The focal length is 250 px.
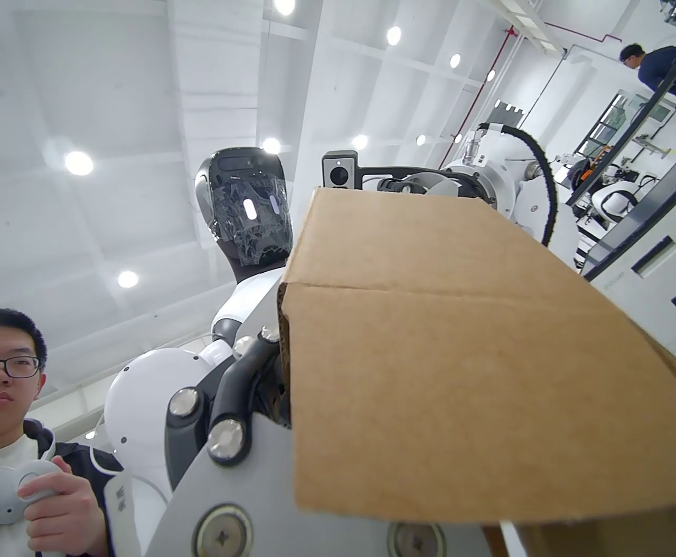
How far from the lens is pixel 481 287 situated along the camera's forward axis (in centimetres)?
6.4

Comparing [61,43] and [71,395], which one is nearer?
[61,43]

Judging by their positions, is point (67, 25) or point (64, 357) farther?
point (64, 357)

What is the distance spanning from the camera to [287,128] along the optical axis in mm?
4011

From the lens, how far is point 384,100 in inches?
172.80

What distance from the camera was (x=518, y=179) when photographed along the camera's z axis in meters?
0.230

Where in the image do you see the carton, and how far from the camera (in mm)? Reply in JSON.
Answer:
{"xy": [449, 344], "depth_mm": 54}

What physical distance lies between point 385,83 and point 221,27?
2.695 metres

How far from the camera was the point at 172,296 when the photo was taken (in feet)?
14.619

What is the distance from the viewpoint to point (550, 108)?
4607mm

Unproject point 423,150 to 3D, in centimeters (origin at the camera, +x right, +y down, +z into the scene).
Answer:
(223.1, -276.1, 560.1)

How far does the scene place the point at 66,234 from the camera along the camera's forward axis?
3172 mm

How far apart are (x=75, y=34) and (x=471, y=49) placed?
6.202 metres

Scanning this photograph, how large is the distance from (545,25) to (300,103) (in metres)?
5.000

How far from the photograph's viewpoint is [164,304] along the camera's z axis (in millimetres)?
4440

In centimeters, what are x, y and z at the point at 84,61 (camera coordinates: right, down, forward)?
(-259.9, -230.1, 249.0)

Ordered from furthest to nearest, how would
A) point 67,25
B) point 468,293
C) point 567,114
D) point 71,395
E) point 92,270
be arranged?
point 567,114
point 71,395
point 92,270
point 67,25
point 468,293

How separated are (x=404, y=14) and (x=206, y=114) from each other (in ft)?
11.660
